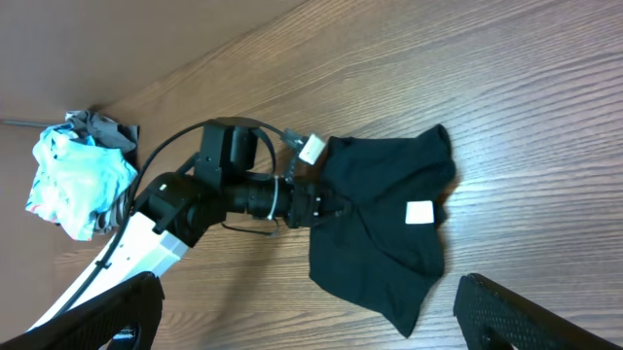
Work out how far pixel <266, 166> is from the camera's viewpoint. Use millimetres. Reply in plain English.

Seen from the camera, pixel <266, 166> lies at a depth of 582 millimetres.

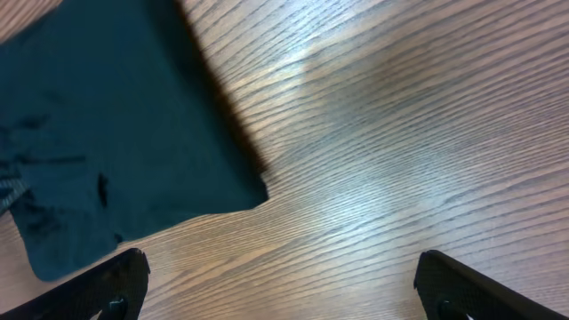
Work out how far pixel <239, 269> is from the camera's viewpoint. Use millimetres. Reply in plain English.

Seen from the camera, pixel <239, 269> lies at a depth of 336 millimetres.

